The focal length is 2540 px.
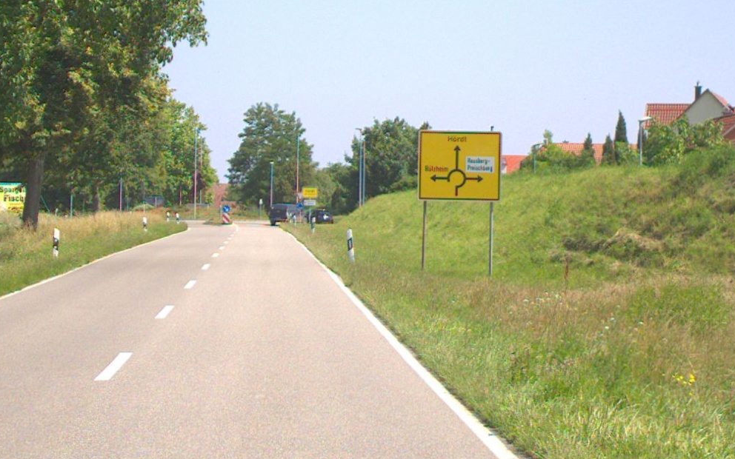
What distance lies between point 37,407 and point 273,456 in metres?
3.94

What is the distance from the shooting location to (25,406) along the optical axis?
61.0ft

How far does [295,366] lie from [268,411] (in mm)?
5671

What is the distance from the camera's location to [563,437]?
1520 centimetres

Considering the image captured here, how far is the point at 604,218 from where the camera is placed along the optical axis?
60.0 metres

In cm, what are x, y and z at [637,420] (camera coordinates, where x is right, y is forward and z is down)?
(163, 1542, 115)

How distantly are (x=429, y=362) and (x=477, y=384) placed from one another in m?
4.07

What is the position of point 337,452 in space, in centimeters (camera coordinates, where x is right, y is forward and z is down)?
(-18, 1557, 136)

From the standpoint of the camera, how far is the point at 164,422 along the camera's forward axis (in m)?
17.4

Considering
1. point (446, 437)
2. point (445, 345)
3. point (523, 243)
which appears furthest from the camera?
point (523, 243)

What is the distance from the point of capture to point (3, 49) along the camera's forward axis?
53515 millimetres

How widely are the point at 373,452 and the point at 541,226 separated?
48259 mm

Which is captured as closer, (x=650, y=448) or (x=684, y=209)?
(x=650, y=448)

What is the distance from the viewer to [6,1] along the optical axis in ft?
176

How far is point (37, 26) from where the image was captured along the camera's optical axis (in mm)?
53936

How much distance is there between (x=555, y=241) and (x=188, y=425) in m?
44.0

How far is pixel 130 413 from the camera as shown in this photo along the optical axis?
707 inches

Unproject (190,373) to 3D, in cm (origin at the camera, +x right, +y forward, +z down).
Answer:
(-157, 2238, 126)

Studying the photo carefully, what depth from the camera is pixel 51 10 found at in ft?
177

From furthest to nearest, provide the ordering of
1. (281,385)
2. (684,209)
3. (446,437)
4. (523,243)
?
(523,243) → (684,209) → (281,385) → (446,437)

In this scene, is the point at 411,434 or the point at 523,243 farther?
the point at 523,243

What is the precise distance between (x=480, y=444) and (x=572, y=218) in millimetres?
45816

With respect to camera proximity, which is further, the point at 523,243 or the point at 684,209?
the point at 523,243
